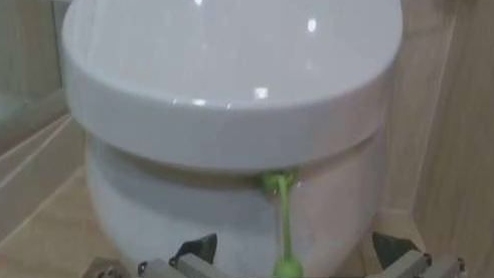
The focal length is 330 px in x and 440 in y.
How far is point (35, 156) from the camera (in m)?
0.807
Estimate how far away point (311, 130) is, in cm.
20.9
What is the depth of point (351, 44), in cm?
26.8
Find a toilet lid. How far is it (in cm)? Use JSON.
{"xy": [194, 79], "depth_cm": 20.9}
